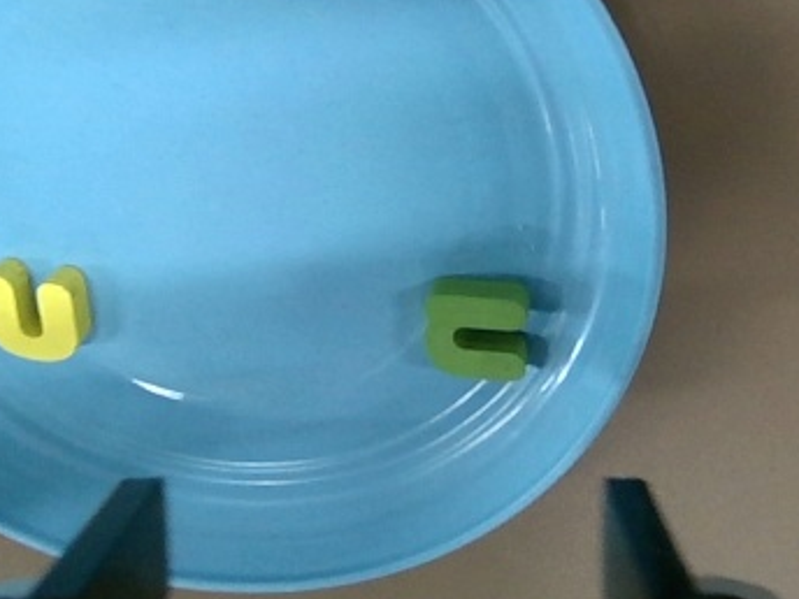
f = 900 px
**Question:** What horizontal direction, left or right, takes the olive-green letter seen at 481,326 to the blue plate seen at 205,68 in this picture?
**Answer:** left

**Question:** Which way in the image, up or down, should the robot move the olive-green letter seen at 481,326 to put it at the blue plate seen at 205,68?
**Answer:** up

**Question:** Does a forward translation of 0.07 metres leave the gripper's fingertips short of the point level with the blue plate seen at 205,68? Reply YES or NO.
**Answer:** NO

